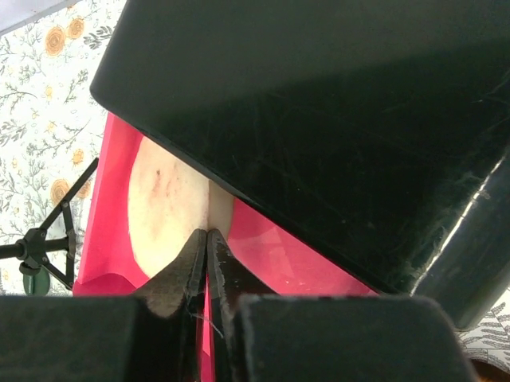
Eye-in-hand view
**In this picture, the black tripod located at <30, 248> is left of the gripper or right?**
I'm going with left.

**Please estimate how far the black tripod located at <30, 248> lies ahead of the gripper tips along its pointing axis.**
0.106 meters.

